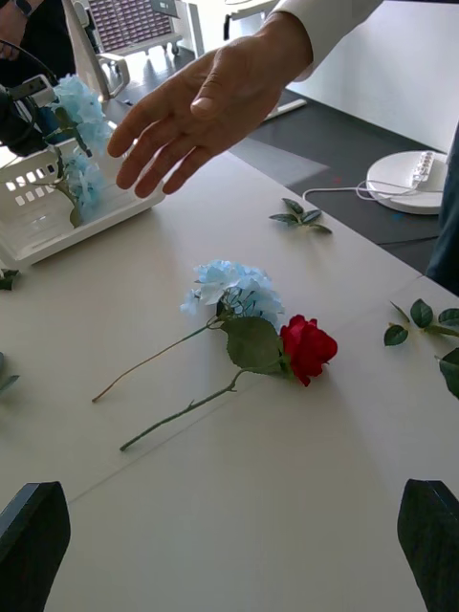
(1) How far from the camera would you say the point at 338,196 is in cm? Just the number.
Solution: 209
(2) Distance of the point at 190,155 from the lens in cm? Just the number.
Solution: 39
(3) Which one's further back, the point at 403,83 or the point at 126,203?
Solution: point at 403,83
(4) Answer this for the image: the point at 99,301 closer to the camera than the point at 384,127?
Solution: yes
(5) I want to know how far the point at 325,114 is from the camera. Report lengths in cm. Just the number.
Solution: 275
